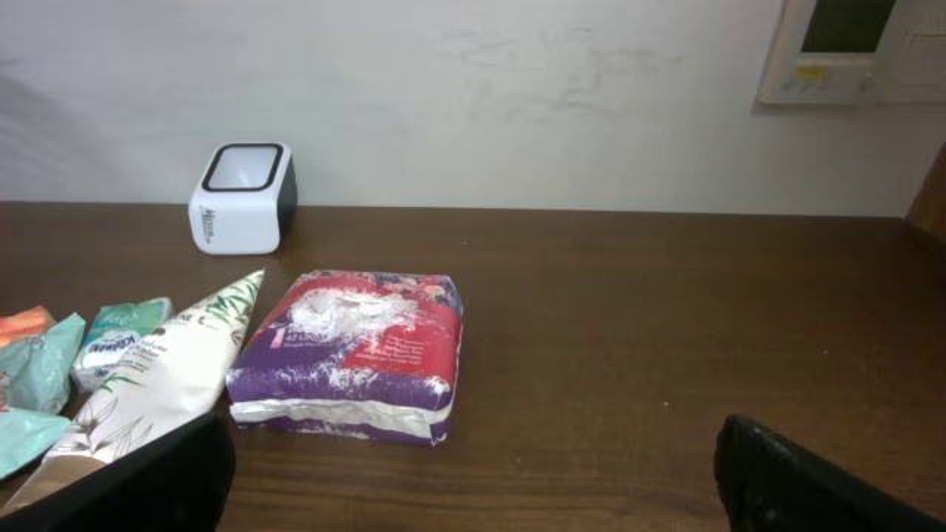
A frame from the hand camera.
Aligning the TCP with the white Pantene sachet at (163, 386) requires a shift to the left.
The distance between the camera and the green packet at (126, 322) comes out to 35.5 centimetres.
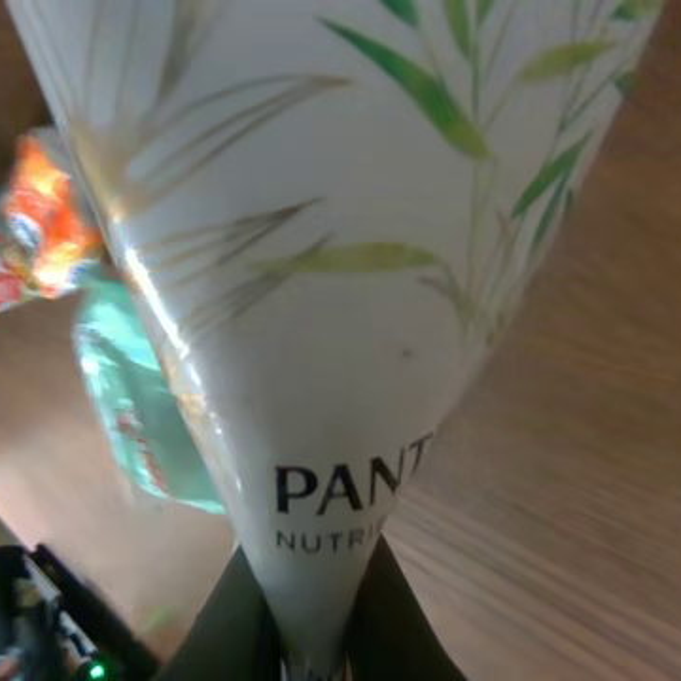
Aligning the TCP with the green packet at (154, 447) requires a shift to the left.
The distance between the camera and the green packet at (154, 447) comes out to 24.4 centimetres.
